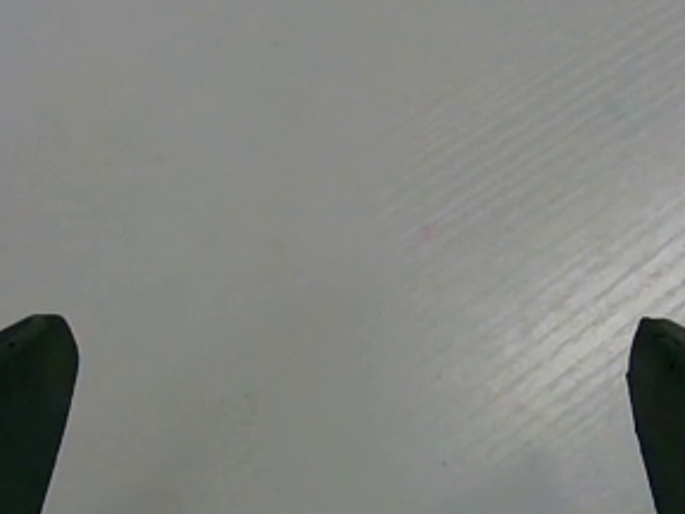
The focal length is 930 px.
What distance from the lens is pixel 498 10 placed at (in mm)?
301

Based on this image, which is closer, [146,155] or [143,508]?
[143,508]

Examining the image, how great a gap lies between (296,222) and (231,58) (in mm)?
61

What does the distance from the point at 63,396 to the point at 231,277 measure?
0.136 meters

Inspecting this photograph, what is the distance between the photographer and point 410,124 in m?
0.294

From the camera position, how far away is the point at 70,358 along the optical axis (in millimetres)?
160

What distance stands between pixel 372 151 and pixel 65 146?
3.93 inches

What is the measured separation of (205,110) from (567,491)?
0.528 feet

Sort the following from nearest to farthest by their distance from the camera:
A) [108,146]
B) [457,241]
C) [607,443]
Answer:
1. [607,443]
2. [457,241]
3. [108,146]

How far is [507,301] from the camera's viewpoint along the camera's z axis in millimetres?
276

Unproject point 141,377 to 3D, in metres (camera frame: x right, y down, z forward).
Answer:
(-0.060, 0.035, 0.283)

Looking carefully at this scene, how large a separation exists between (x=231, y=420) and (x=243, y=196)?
0.069 m

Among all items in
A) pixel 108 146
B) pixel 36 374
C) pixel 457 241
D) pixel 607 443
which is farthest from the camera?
pixel 108 146

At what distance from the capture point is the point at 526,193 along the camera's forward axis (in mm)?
284

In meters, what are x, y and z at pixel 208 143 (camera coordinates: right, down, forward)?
(-0.043, -0.037, 0.301)

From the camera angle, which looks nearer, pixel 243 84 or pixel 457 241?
pixel 457 241

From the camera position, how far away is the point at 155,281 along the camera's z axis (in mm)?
291

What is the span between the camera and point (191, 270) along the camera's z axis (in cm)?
29.0

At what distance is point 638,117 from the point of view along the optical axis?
0.285m

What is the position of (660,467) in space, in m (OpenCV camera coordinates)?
(0.046, 0.030, 0.136)

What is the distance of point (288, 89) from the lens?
0.302m

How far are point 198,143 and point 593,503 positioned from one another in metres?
0.161
